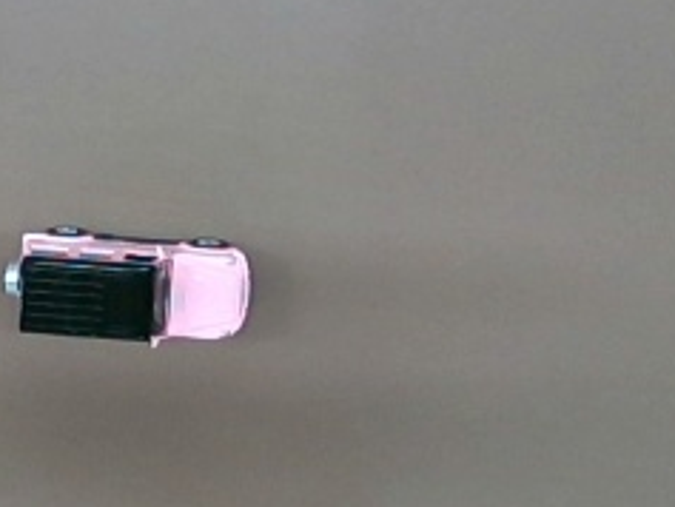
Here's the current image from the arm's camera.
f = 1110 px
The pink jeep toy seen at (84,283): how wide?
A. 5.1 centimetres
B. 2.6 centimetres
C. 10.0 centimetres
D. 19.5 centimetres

A.

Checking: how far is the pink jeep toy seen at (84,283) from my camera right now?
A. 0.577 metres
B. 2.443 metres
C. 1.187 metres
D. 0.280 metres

A.

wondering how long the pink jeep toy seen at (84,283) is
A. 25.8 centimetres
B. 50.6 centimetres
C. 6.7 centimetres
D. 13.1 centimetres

D.

